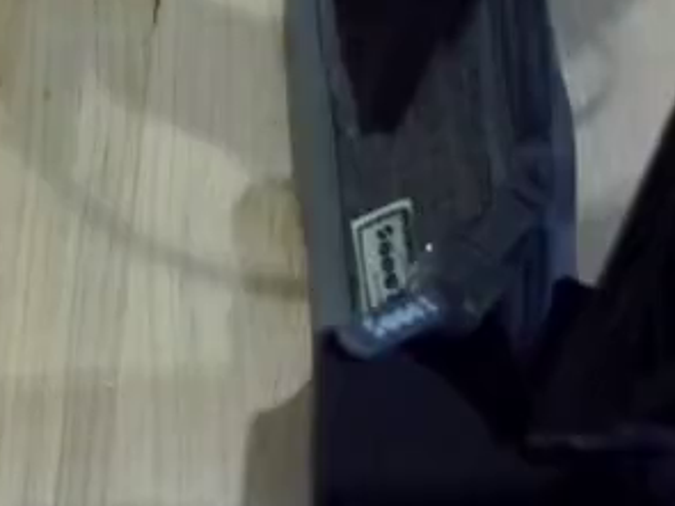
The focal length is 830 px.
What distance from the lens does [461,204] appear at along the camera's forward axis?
0.166m

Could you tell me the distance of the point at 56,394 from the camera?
0.245 m

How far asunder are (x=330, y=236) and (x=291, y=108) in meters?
0.096

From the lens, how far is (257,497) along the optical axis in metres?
0.242

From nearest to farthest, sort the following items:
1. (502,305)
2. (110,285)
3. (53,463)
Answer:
1. (502,305)
2. (53,463)
3. (110,285)

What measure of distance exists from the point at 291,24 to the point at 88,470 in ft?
0.541

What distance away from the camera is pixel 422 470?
0.343 ft

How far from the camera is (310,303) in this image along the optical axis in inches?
10.42

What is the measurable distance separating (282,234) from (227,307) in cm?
3.1

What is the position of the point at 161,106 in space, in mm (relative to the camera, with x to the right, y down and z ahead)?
(-61, -51, 285)

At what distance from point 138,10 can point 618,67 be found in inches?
7.10

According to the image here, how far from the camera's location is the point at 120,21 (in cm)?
29.6

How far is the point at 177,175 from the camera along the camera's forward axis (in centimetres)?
27.6

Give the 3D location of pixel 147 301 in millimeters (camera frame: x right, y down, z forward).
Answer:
(-60, 15, 259)

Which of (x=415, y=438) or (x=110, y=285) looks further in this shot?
(x=110, y=285)

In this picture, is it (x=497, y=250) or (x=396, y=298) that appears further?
(x=396, y=298)

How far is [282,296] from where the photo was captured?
0.265 meters

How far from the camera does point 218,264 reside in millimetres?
266

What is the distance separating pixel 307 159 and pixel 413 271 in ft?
0.332

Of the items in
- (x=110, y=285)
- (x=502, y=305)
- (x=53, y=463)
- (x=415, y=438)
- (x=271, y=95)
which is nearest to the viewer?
(x=415, y=438)

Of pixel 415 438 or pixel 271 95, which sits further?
pixel 271 95

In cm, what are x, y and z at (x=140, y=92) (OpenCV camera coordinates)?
(-6.8, -5.6, 28.6)
